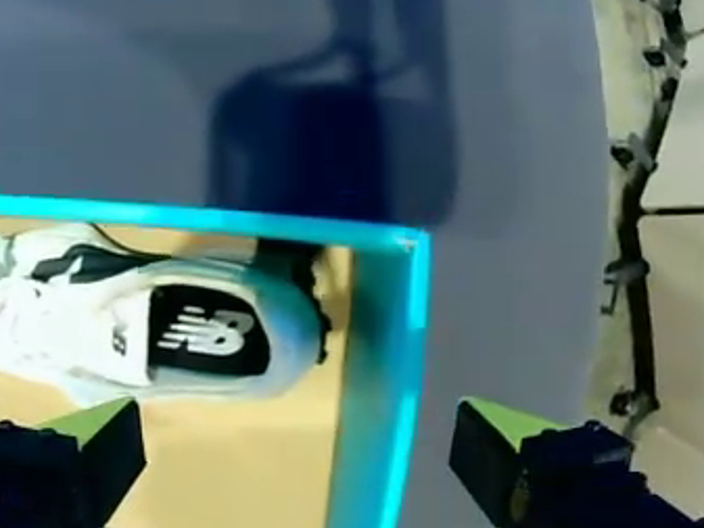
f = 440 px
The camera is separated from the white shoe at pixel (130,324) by 20.3 centimetres.
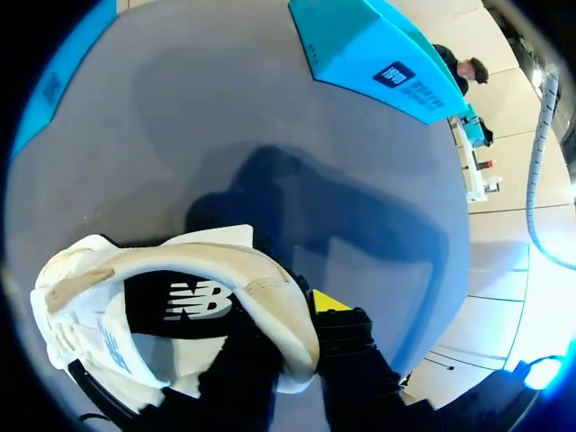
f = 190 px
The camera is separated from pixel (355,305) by 22.6 centimetres.
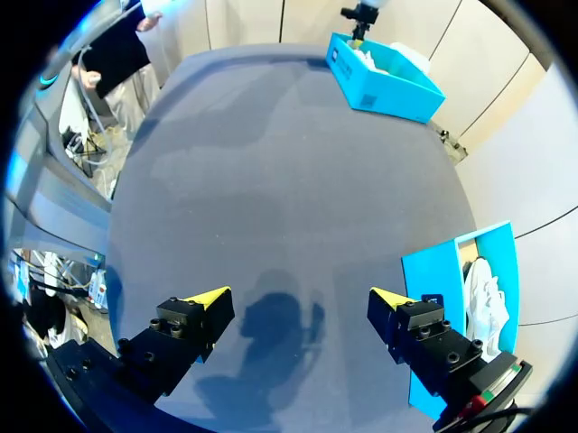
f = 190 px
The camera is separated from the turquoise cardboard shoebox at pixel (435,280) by 23.6 centimetres.
